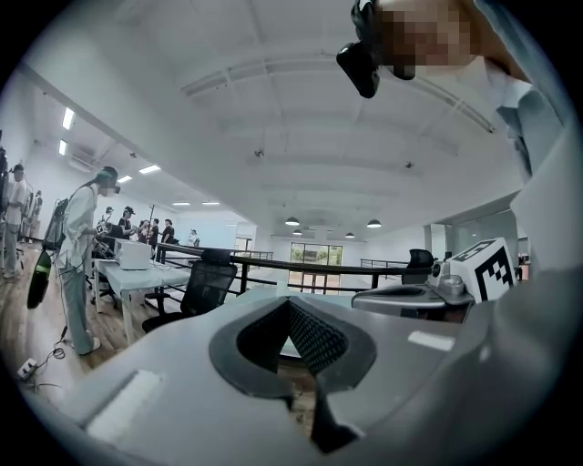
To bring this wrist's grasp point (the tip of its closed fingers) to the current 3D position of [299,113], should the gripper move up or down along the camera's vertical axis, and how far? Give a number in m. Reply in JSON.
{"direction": "up", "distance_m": 2.311}

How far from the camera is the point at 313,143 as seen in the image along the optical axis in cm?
292.2

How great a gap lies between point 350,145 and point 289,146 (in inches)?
58.39

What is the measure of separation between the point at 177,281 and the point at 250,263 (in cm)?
75.5

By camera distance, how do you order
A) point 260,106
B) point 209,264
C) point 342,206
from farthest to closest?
point 342,206 > point 260,106 > point 209,264

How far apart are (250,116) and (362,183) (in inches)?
154.12

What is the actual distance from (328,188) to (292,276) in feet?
17.038

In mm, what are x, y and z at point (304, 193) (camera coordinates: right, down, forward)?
(668, -1447, 5287)

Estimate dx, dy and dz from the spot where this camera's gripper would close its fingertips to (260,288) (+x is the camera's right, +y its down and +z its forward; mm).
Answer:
(-264, 486, 1091)

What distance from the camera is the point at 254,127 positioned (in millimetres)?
2520

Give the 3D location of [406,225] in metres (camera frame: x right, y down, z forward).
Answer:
(4.383, -0.174, 4.135)

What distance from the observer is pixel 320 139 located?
2.800 metres

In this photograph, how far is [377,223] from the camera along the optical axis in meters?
4.433

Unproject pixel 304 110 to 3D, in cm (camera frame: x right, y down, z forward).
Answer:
(32.2, -226.8, 210.7)

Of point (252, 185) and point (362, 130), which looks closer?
point (362, 130)

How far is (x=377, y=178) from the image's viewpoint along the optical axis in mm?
3847

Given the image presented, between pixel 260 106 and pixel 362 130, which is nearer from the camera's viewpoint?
pixel 260 106

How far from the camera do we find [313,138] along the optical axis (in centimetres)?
279.6

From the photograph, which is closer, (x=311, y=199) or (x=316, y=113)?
(x=316, y=113)

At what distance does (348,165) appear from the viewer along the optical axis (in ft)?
11.580

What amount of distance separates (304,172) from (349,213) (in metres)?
3.620

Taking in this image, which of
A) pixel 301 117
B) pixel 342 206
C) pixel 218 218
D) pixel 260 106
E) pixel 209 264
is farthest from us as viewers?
pixel 342 206

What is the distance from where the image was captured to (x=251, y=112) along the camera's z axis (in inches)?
83.79

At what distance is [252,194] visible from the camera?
4651 mm

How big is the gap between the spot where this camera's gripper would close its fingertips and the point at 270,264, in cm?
132.1

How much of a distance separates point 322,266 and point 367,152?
10.773ft

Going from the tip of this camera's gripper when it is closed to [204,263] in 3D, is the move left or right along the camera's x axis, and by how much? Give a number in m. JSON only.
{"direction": "left", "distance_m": 0.884}
